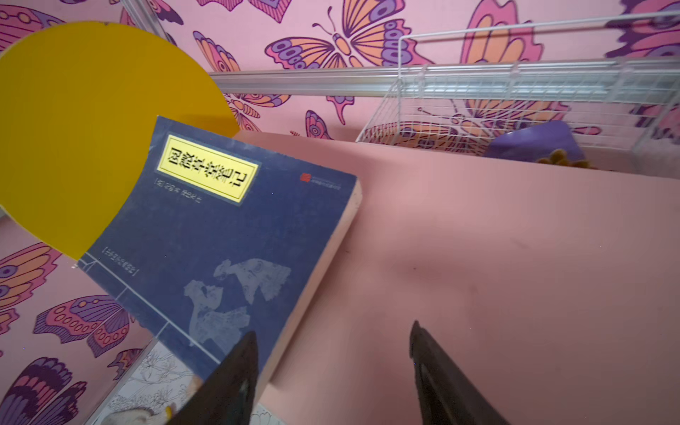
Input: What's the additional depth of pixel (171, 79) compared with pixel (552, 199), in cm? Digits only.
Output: 7.6
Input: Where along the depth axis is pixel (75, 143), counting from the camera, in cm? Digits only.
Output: 18.2
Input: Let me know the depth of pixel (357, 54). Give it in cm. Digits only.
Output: 37.0
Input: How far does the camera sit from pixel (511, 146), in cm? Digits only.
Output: 29.0
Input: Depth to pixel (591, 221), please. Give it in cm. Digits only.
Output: 14.0
